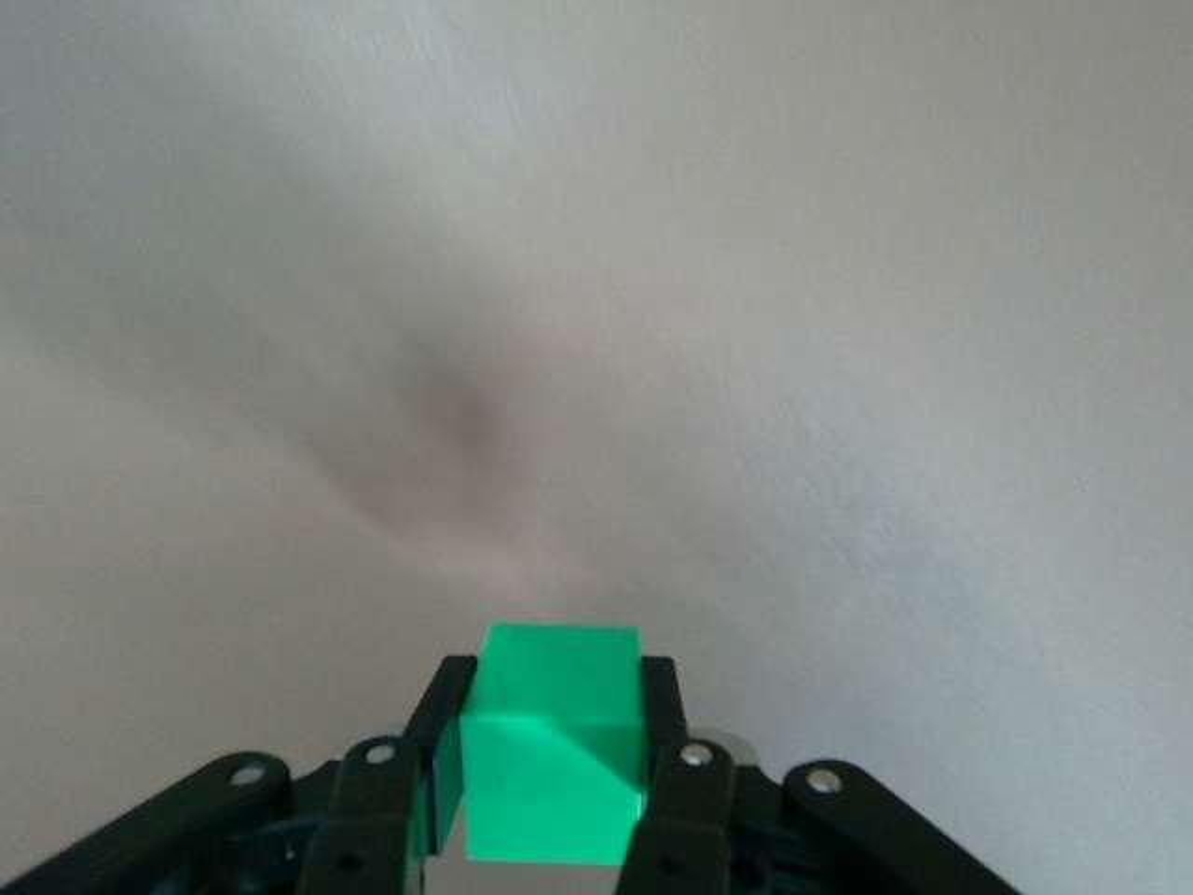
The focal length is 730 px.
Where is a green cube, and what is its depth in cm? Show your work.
Pixel: (552, 741)
Edges: (461, 744), (645, 744)
Span in pixels = 645 - 461 = 184 px
True span ~ 3.3 cm
Distance = focal length * true span / span in pixels = 730 * 3.3 / 184 = 13.1 cm
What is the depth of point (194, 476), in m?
0.207
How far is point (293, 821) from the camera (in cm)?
10.6
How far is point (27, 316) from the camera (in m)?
0.192
